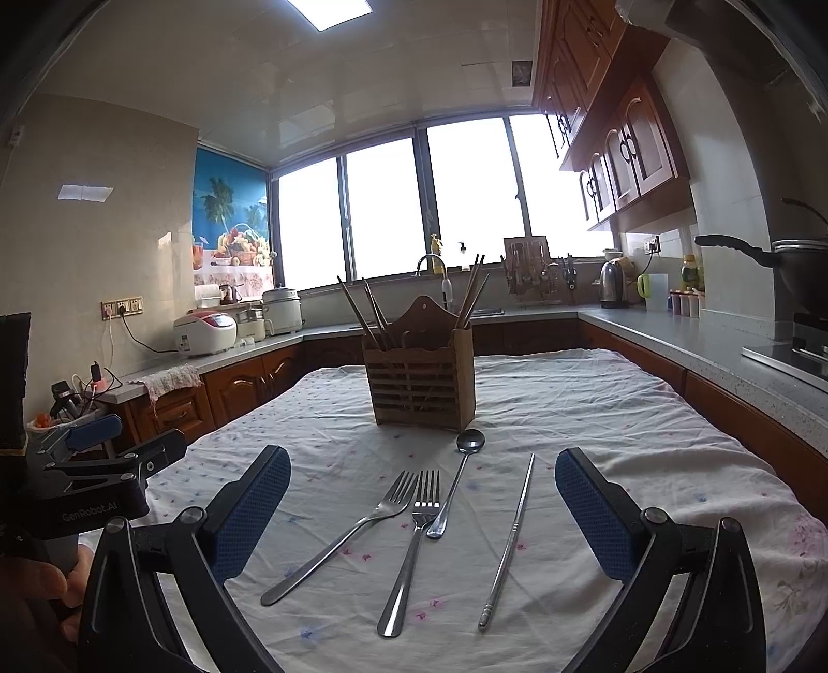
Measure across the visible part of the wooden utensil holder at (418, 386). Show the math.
Actual size ≈ 15.7 cm
Edges: (366, 367), (473, 362)
Size in pixels = √((473 − 366)² + (367 − 362)²) = 107 px
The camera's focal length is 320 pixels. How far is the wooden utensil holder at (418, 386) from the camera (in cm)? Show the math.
Distance = focal length × actual size ÷ size in pixels = 320 × 15.7 ÷ 107 = 47.0 cm
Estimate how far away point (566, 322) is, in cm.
134.8
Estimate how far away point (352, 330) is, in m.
1.611
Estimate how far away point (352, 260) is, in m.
2.316
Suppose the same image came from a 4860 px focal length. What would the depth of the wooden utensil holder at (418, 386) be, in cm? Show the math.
Distance = focal length × actual size ÷ size in pixels = 4860 × 15.7 ÷ 107 = 713.1 cm
